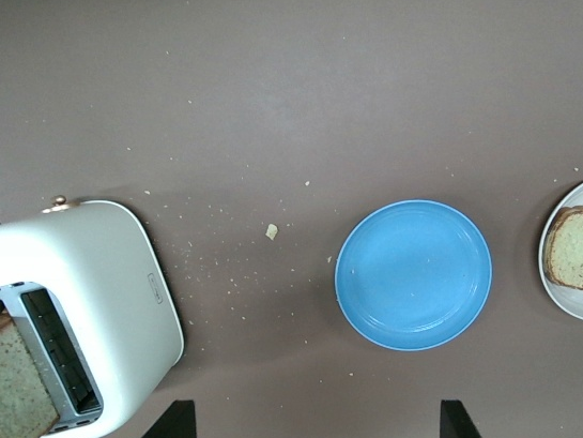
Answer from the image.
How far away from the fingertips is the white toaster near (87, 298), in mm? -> Around 309 mm.
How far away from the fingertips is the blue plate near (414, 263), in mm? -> Around 384 mm.
